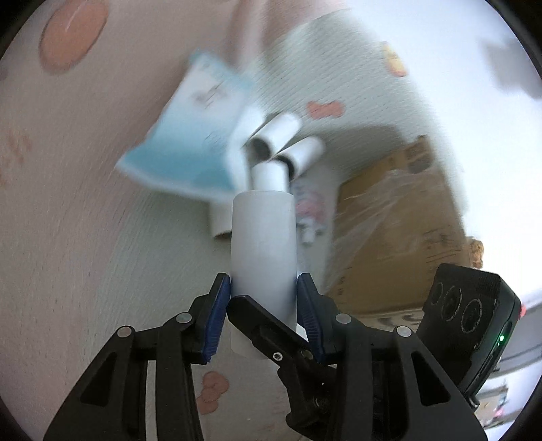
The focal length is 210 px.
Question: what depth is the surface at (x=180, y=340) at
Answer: About 6.7 centimetres

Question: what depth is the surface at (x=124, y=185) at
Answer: About 18.2 centimetres

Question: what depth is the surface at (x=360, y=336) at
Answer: About 6.9 centimetres

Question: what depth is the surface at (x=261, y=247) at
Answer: About 11.4 centimetres

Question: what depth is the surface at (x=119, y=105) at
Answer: About 15.3 centimetres

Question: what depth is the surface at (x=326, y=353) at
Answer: About 6.6 centimetres

